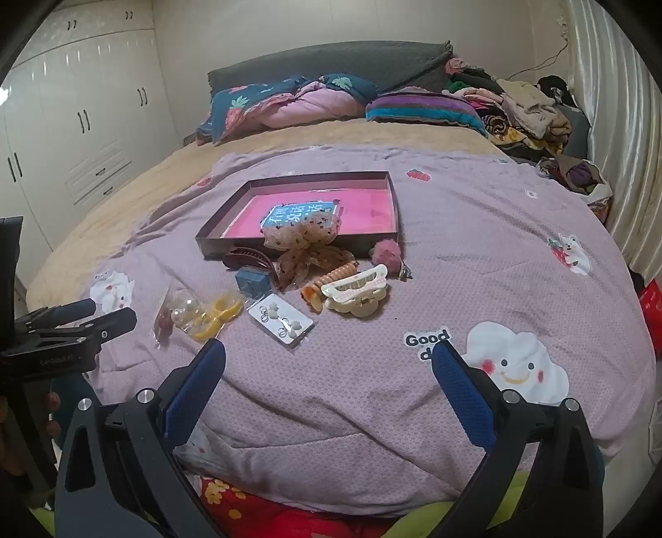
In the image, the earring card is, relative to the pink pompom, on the left.
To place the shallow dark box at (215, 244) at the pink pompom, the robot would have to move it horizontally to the right in the image.
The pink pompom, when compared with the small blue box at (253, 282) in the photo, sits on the right.
